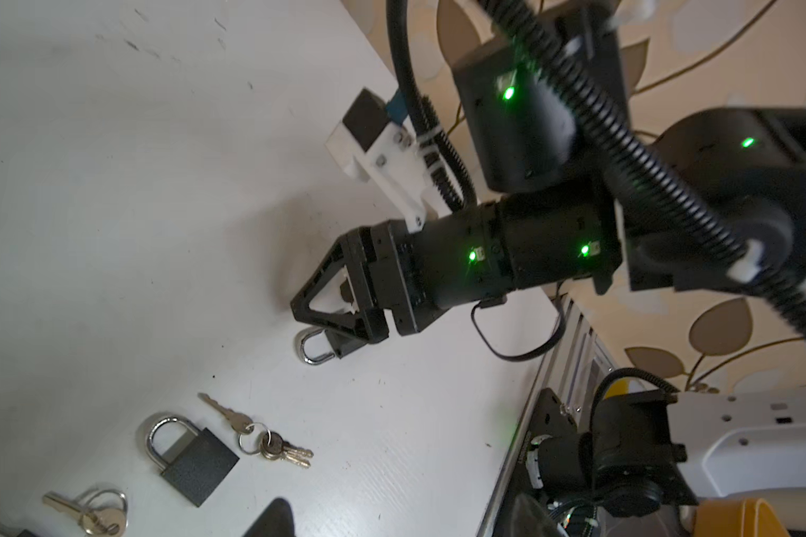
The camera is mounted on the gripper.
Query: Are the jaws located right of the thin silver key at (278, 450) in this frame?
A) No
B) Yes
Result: B) Yes
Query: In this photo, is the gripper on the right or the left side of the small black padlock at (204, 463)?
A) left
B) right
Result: B) right
